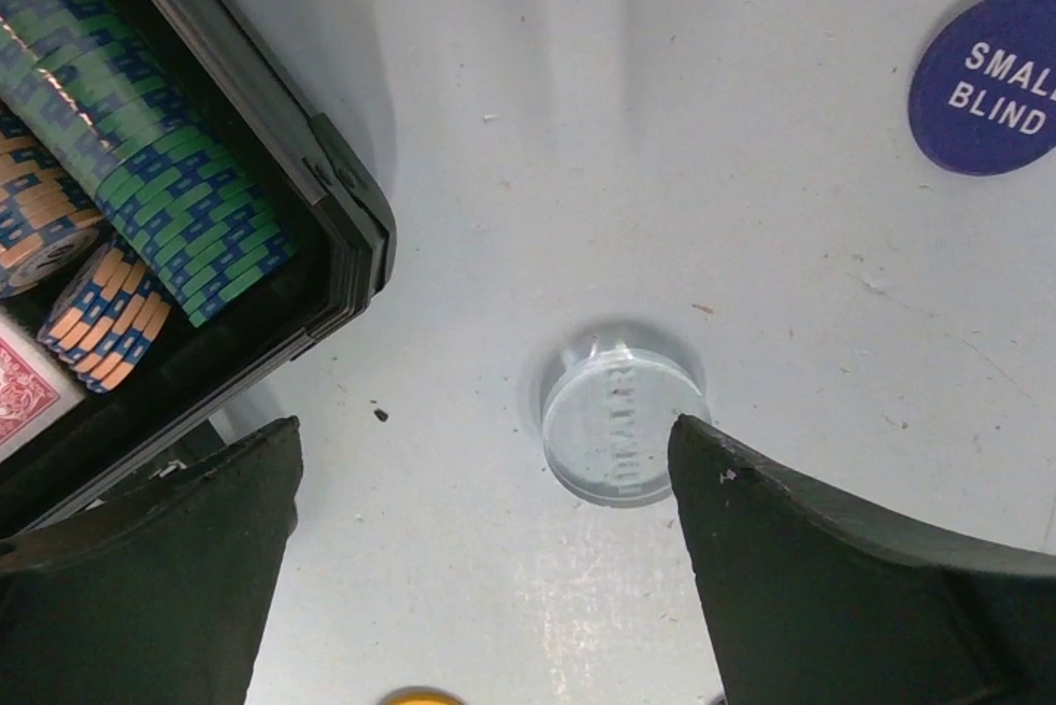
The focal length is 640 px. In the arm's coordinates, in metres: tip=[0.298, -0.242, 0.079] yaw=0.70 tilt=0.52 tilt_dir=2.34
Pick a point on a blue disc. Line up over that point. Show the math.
Blue disc: at (1005, 80)
Spot straight below the gripper: (492, 339)
Offset right in the image ~ 0.144 m
Offset up in the image ~ 0.080 m
Image right, in the arm's axes = (cos(yaw), sin(yaw)) = (cos(0.70), sin(0.70)) = (0.765, 0.644)
Image up, in the arm's axes = (-sin(yaw), cos(yaw)) = (-0.644, 0.765)
Move = offset right * image right + offset up * image up = 0.144 * (0.765, 0.644) + 0.080 * (-0.644, 0.765) = (0.059, 0.154) m
New position = tip + move = (0.298, -0.242) + (0.059, 0.154) = (0.357, -0.088) m
Length of the move = sqrt(0.059**2 + 0.154**2) = 0.165 m
Lined up already (within 0.02 m)? 0.165 >= 0.02, so no
